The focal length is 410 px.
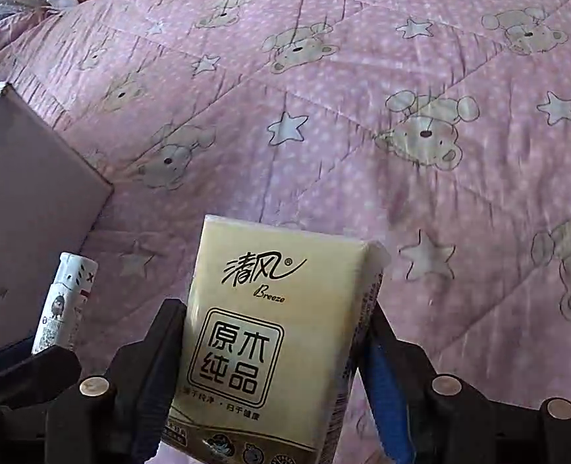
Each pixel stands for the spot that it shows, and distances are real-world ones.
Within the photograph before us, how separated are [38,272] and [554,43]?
39.6 cm

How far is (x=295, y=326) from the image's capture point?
97 mm

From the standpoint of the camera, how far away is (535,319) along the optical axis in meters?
0.157

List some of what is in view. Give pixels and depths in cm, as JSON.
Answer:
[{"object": "beige tissue pack", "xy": [269, 349], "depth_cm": 9.7}]

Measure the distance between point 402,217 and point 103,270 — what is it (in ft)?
0.630

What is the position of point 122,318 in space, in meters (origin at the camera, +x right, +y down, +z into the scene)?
(-0.099, 0.054, 0.230)

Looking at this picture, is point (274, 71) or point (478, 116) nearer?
point (478, 116)

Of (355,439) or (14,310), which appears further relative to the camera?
(14,310)

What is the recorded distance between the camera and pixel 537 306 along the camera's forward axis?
0.159 metres

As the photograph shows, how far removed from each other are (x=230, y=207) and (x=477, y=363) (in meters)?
0.163

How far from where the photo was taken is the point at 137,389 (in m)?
0.076

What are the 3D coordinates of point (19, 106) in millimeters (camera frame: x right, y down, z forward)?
(-161, -73, 198)

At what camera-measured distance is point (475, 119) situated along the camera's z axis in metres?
0.216

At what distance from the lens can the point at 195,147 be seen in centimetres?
27.8

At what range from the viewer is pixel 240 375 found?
3.78 inches

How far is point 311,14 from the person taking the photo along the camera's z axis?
312 mm

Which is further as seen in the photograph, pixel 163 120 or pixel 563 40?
pixel 163 120

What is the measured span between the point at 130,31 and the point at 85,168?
259 millimetres
